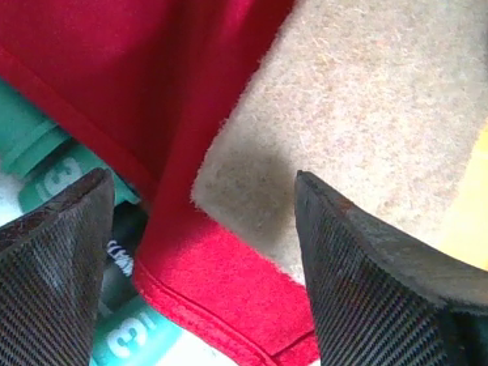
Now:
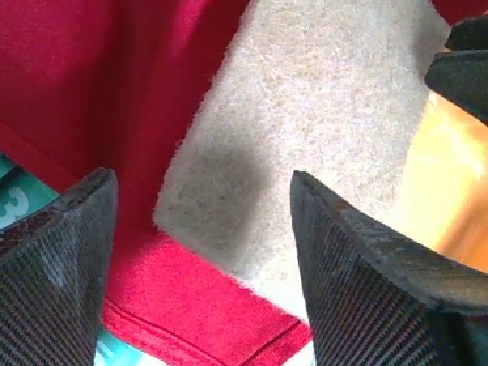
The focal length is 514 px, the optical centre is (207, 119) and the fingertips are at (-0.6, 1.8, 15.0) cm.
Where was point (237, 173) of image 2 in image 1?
[280, 156]
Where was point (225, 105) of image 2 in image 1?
[272, 87]
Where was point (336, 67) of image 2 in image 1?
[397, 53]
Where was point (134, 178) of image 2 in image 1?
[180, 154]
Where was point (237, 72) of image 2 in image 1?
[286, 54]
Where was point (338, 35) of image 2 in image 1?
[400, 20]
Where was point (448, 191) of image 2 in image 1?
out of view
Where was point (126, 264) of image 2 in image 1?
[167, 238]
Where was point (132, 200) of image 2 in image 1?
[177, 175]
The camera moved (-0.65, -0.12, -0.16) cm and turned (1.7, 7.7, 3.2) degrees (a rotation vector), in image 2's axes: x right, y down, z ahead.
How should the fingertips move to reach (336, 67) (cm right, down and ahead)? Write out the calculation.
In image 1: (397, 53)
Lens distortion: small
Without the rotation = (397, 53) rotated by (-1.7, -7.7, -3.2) degrees = (318, 63)
Parallax in x = 318 - 336 = -18 px
Pixels from centre = 318 - 207 = 111 px
Depth = (focal length × move right - pixels from centre × move ahead) / parallax = (514 × (-0.65) - 111 × (-0.16)) / (-18) = (-334.1 - (-17.76)) / (-18) = -316.34 / (-18) = 17.6 cm
Right of the camera = (x - centre x) × depth / focal length = (336 - 207) × 17.6 / 514 = 4.4 cm
Down from the camera = (y - centre y) × depth / focal length = (67 - 119) × 17.6 / 514 = -1.8 cm
From the fingertips = (right, down, depth) - fingertips = (4.4, -1.8, 17.6) - (-0.6, 1.8, 15.0) = (5.0, -3.6, 2.6) cm
Between the fingers? no
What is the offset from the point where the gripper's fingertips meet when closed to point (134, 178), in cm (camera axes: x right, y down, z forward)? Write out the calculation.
In image 1: (180, 154)
Lens distortion: small
Without the rotation = (180, 154) rotated by (-1.7, -7.7, -3.2) degrees = (112, 173)
Parallax in x = 112 - 134 = -22 px
Pixels from centre = 112 - 207 = -95 px
Depth = (focal length × move right - pixels from centre × move ahead) / parallax = (514 × (-0.65) - (-95) × (-0.16)) / (-22) = (-334.1 - 15.2) / (-22) = -349.3 / (-22) = 15.9 cm
Right of the camera = (x - centre x) × depth / focal length = (134 - 207) × 15.9 / 514 = -2.3 cm
Down from the camera = (y - centre y) × depth / focal length = (178 - 119) × 15.9 / 514 = 1.8 cm
From the fingertips = (right, down, depth) - fingertips = (-2.3, 1.8, 15.9) - (-0.6, 1.8, 15.0) = (-1.7, 0.0, 0.9) cm
Between the fingers? maybe
